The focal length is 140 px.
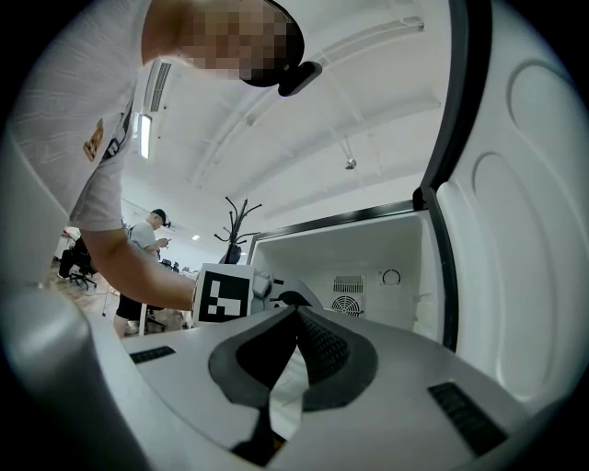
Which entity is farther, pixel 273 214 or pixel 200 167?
pixel 273 214

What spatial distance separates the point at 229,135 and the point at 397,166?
11.891ft

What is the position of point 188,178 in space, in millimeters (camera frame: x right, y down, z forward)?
(-3251, -1672, 3431)

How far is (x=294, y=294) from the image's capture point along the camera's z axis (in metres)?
0.213

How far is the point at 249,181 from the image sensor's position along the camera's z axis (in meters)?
3.524

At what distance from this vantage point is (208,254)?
4.663 m

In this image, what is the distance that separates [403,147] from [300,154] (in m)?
2.148

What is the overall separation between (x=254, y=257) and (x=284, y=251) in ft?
0.303

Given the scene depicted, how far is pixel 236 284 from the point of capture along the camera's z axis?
15.1cm

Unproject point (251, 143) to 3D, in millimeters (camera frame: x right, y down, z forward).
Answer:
(-925, -1901, 2558)

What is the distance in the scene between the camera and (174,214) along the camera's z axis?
12.129 ft

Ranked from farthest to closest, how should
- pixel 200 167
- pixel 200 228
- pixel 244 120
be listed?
pixel 200 228
pixel 200 167
pixel 244 120

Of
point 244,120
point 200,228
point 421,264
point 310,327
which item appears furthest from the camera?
point 200,228

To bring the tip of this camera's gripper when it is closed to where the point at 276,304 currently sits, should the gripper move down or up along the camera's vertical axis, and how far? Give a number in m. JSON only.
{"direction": "down", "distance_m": 0.055}

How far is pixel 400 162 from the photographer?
236.2 cm

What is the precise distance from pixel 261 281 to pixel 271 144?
3.101 meters

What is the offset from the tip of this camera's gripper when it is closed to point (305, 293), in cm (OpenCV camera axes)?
(2.2, 4.6, 11.0)

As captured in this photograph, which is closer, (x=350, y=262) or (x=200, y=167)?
(x=350, y=262)

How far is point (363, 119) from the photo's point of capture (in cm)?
190.7

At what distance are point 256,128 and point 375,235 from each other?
302.9cm

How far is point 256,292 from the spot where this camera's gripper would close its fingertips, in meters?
0.076

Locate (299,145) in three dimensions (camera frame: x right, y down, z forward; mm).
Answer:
(80, -1787, 2566)

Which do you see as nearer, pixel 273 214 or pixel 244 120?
pixel 244 120

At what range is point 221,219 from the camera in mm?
4717

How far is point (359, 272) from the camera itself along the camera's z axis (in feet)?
1.309

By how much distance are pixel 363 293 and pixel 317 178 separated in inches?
125.52

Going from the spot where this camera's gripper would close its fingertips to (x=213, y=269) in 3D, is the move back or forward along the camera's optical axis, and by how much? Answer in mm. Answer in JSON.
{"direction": "forward", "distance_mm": 37}
